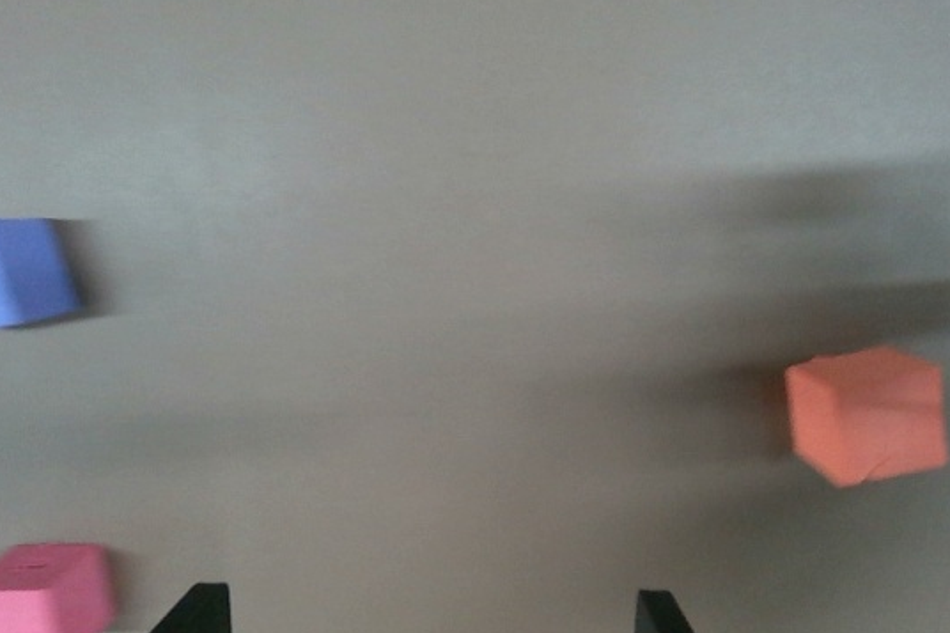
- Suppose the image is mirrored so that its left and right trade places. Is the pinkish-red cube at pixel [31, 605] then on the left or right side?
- right
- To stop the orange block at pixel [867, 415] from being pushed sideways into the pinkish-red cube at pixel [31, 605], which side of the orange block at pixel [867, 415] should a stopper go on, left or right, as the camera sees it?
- left
